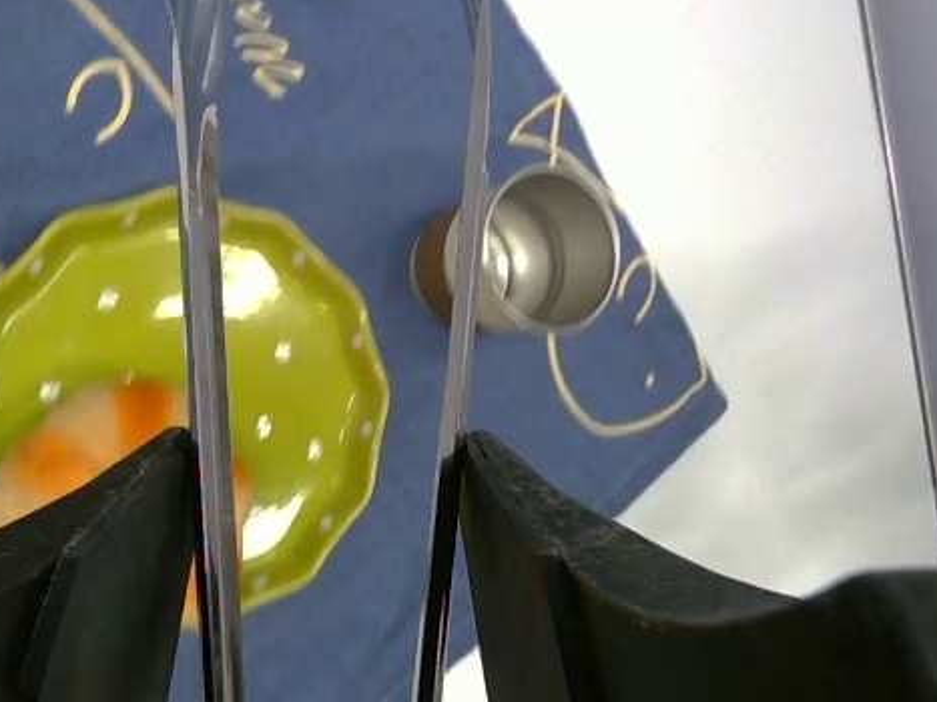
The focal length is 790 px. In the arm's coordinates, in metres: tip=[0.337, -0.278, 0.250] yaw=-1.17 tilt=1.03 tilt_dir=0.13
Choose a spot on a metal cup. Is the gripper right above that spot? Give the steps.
Metal cup: pixel (548, 269)
Where the gripper would land: (144, 435)
Gap right in the picture ≈ 0.200 m
Gap up in the picture ≈ 0.084 m
Picture right, in the arm's axes = (cos(yaw), sin(yaw)) = (cos(-1.17), sin(-1.17)) = (0.390, -0.921)
Picture up, in the arm's axes = (-sin(yaw), cos(yaw)) = (0.921, 0.390)
Move = gap right * picture right + gap up * picture up = 0.200 * (0.390, -0.921) + 0.084 * (0.921, 0.390) = (0.155, -0.151) m
New position = tip + move = (0.337, -0.278) + (0.155, -0.151) = (0.492, -0.429) m
Length of the move = sqrt(0.155^2 + (-0.151)^2) = 0.216 m
Lined up (within 0.02 m)? 0.216 >= 0.02, so no
